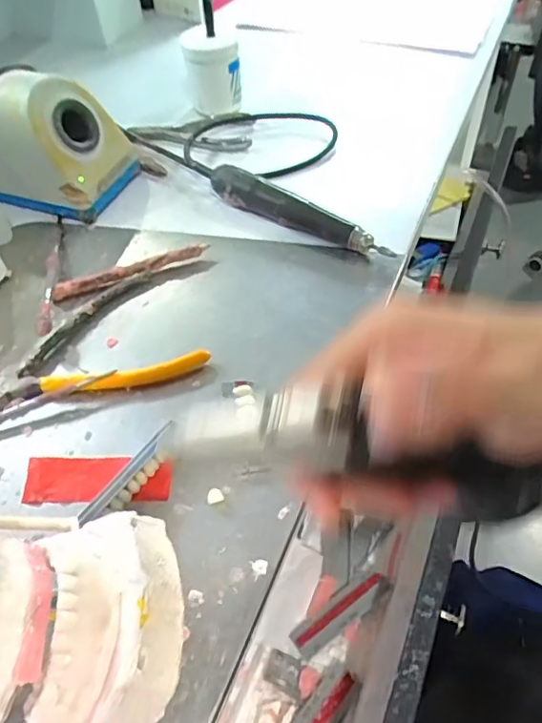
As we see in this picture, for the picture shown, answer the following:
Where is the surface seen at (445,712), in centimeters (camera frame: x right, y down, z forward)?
(12.5, 25.2, 39.2)

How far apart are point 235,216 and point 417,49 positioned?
35.9cm

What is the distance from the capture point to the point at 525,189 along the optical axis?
198.0cm

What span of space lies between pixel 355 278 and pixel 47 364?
226 millimetres

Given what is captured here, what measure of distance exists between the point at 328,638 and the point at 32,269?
0.358 meters

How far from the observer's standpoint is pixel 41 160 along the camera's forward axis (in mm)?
423

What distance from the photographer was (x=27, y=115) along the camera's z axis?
40.6cm

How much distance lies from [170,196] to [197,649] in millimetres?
366

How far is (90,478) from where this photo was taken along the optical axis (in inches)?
12.16

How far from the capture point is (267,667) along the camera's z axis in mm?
395

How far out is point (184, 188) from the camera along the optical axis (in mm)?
490

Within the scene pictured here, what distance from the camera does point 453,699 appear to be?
1.293 feet

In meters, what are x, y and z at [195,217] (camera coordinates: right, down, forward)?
(-0.065, -0.123, 0.466)

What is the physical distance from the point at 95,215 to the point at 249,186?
13.3 centimetres

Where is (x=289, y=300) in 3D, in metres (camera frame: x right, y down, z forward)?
(0.014, -0.044, 0.398)

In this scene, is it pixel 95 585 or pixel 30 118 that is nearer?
pixel 95 585

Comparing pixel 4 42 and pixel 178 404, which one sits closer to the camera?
pixel 178 404

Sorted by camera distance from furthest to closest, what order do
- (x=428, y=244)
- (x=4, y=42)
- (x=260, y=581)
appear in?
(x=4, y=42), (x=428, y=244), (x=260, y=581)

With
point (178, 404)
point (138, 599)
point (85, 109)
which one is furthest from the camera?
point (85, 109)

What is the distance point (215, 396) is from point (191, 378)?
0.026m

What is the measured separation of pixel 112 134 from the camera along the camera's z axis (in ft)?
1.539

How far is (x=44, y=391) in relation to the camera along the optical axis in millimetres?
342

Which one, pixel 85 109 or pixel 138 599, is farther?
pixel 85 109
